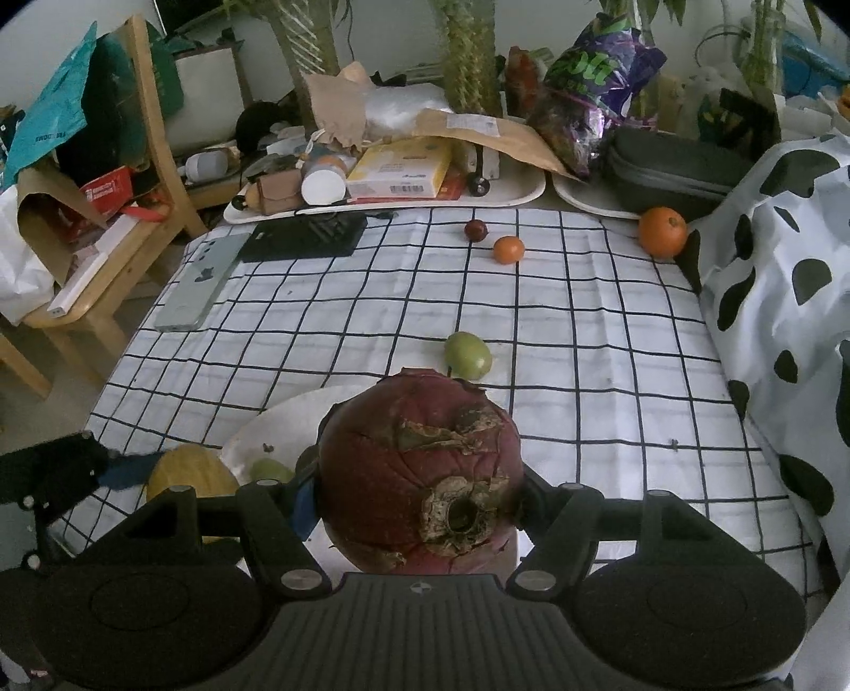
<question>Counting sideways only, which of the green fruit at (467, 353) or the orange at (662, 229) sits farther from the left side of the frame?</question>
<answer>the orange</answer>
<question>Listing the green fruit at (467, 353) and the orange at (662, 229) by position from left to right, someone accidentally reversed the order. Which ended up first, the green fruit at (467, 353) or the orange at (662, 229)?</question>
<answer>the orange</answer>
